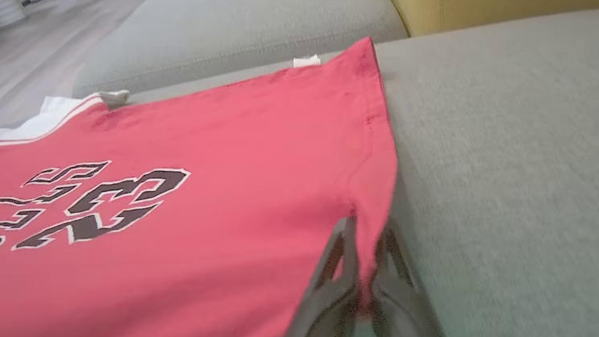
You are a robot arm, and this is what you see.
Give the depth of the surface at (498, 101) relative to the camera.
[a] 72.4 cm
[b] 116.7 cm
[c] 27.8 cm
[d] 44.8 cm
c

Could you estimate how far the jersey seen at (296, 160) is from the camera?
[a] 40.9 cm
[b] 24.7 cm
b

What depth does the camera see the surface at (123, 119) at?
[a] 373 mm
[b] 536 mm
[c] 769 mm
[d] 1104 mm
a

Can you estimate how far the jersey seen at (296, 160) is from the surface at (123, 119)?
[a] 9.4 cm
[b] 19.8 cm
b

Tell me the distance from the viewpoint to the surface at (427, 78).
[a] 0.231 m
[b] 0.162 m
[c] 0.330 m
c

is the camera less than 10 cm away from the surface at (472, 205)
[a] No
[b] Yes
a

